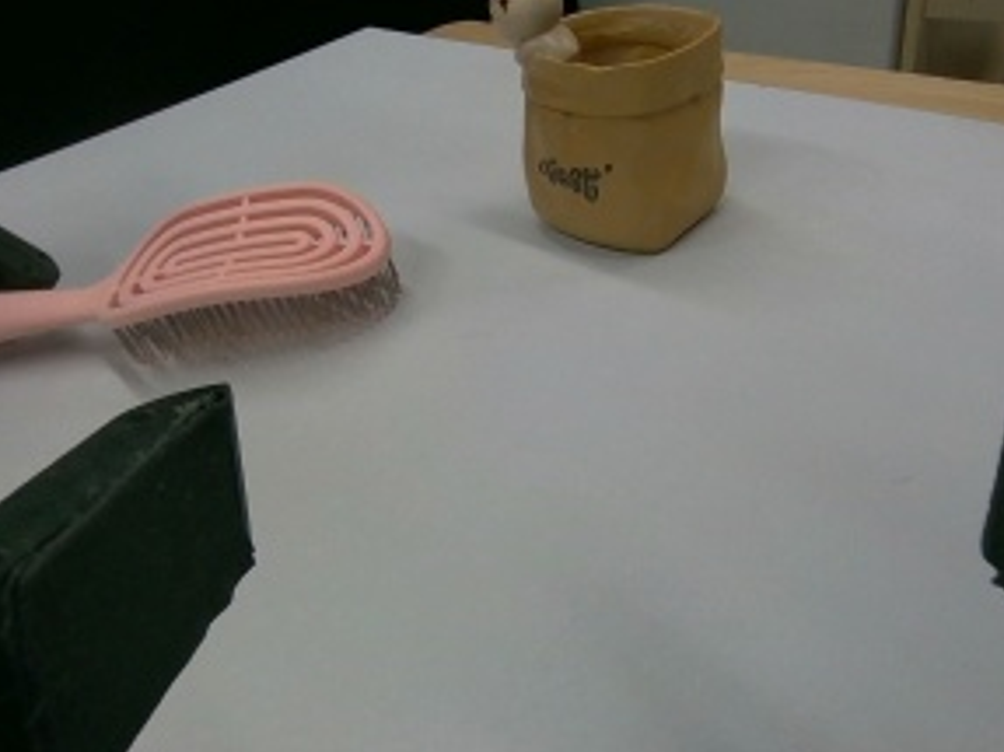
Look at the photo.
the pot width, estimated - 0.07 metres
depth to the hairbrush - 0.30 metres
